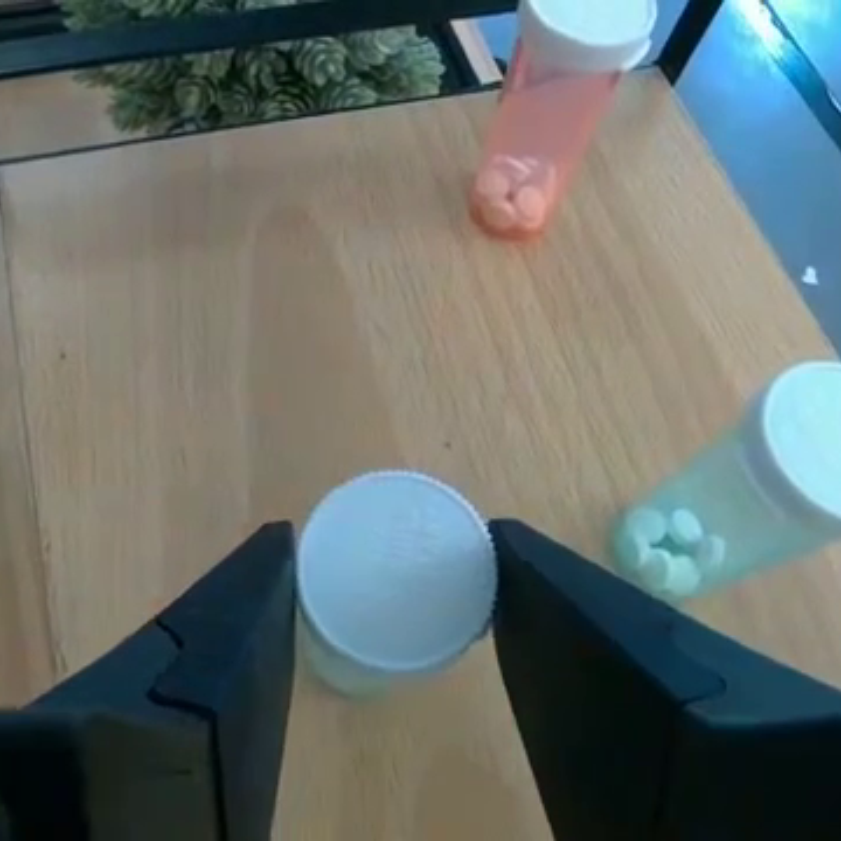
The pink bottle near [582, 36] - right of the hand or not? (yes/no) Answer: Yes
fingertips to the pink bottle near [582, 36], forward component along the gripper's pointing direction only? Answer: About 6.9cm, forward only.
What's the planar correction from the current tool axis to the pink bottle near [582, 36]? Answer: Shift 3.9cm to the right and 7.5cm up.
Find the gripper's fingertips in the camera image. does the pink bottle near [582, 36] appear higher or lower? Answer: The pink bottle near [582, 36] is higher in the camera image.
